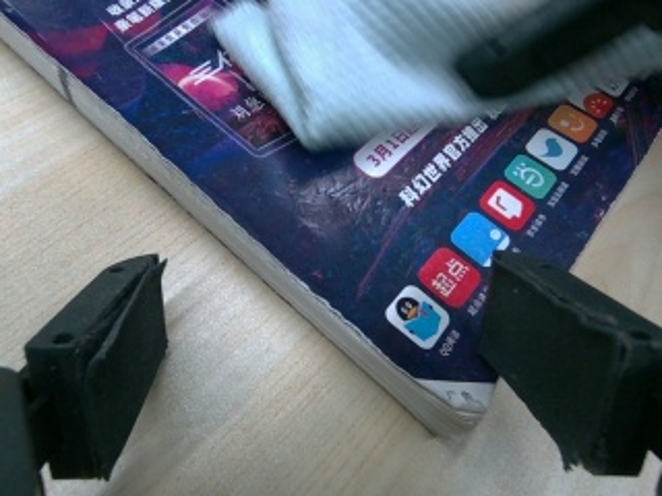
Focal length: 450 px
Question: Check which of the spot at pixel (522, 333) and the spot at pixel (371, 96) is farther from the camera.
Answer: The spot at pixel (371, 96) is farther.

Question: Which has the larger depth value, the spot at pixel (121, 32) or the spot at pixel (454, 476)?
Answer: That's the spot at pixel (121, 32).

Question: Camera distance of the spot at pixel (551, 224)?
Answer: Looks like 0.124 m.

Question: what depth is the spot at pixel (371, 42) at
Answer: 0.120 m or so.

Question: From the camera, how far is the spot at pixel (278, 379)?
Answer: Around 0.102 m.

